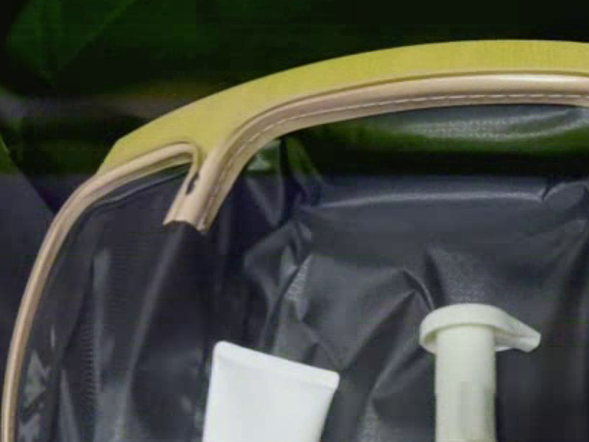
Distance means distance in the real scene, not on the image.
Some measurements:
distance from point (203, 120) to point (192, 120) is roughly 24 millimeters
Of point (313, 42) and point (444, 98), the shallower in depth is point (444, 98).
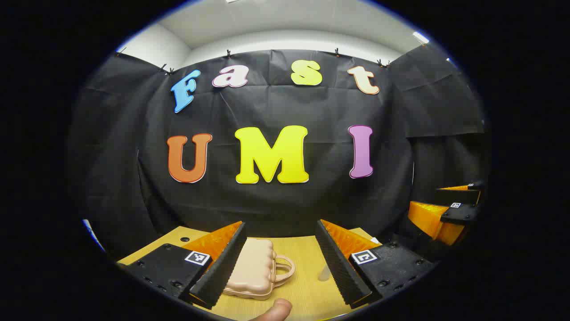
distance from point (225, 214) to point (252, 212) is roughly 149 millimeters
